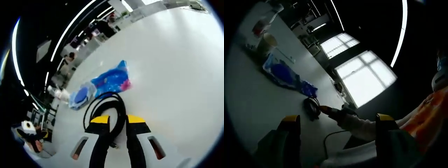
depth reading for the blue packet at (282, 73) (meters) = 0.2
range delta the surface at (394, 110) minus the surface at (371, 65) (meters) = -0.9
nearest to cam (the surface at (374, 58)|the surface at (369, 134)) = surface at (369, 134)
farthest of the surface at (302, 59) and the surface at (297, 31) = surface at (297, 31)
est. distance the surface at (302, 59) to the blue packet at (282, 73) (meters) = 0.4
